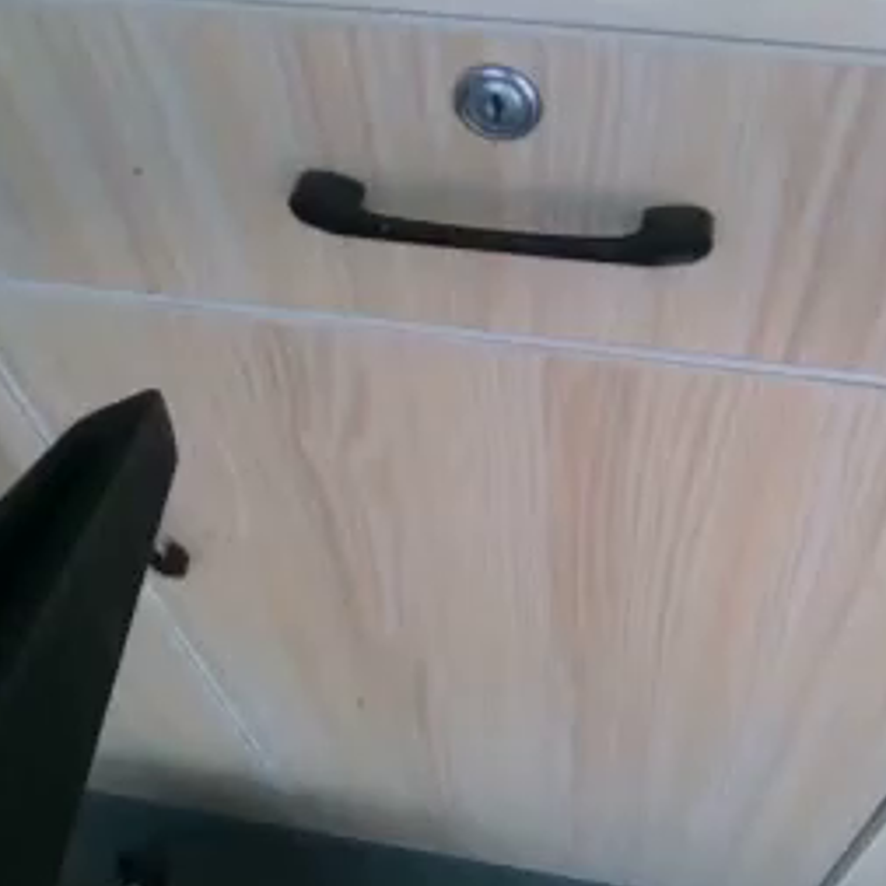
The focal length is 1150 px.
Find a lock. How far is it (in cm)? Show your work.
Position in the image: (499, 99)
Edge pixels: (453, 101), (541, 101)
Span in pixels = 541 - 453 = 88 px
Real span ~ 2.5 cm
Depth = focal length * real span / span in pixels = 1150 * 2.5 / 88 = 32.7 cm
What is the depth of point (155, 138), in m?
0.353
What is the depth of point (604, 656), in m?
0.615
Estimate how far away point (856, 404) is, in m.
0.402
